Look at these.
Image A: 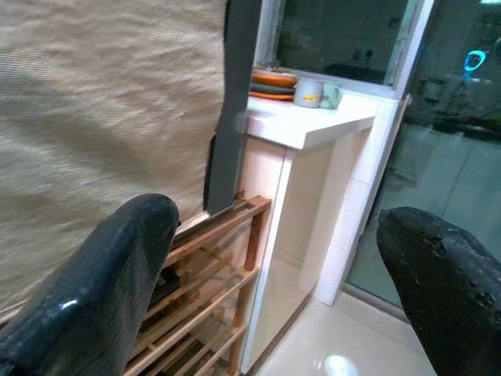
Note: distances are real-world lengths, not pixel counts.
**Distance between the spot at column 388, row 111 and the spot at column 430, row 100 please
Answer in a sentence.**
The spot at column 388, row 111 and the spot at column 430, row 100 are 18.9 cm apart.

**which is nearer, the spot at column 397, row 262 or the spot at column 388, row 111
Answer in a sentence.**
Measured from the camera, the closer of the spot at column 397, row 262 and the spot at column 388, row 111 is the spot at column 397, row 262.

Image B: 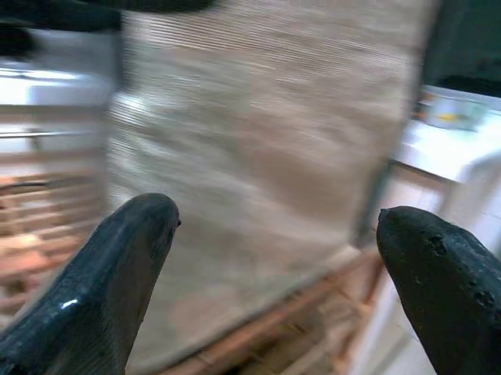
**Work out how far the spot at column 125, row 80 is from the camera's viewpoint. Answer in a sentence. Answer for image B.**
The spot at column 125, row 80 sits 22.7 cm from the camera.

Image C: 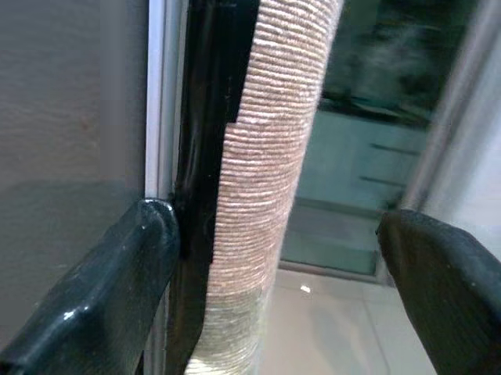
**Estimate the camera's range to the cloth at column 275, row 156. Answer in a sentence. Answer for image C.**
The scene depth at the cloth at column 275, row 156 is 8.5 cm.

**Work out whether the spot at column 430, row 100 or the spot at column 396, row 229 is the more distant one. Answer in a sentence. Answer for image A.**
Looking at the spot at column 430, row 100 and the spot at column 396, row 229, the one further back is the spot at column 430, row 100.

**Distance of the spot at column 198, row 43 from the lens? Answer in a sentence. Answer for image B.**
The range from the camera to the spot at column 198, row 43 is 24.6 cm.

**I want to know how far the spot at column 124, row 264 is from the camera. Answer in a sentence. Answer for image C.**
The spot at column 124, row 264 appears at a camera distance of 6.5 cm.

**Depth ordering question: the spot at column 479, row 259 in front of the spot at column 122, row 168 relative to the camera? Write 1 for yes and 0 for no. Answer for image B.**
1

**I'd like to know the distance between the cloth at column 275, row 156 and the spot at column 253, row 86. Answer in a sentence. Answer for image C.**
Between the cloth at column 275, row 156 and the spot at column 253, row 86, the distance is 1.9 cm.

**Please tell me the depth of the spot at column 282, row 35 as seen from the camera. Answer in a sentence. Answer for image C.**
The camera sees the spot at column 282, row 35 at a depth of 7.3 cm.

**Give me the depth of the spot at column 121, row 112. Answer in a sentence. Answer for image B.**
The spot at column 121, row 112 sits 23.4 cm from the camera.

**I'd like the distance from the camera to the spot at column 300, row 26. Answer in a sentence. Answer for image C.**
The z-distance from the camera to the spot at column 300, row 26 is 7.3 cm.

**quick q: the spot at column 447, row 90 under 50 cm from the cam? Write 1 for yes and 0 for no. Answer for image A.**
0

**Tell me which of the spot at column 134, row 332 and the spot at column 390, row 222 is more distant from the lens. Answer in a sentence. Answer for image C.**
Comparing the spot at column 390, row 222 and the spot at column 134, row 332, the more distant object is the spot at column 390, row 222.

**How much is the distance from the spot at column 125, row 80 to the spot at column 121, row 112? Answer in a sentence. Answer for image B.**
The spot at column 125, row 80 and the spot at column 121, row 112 sit about 2.3 cm from each other.

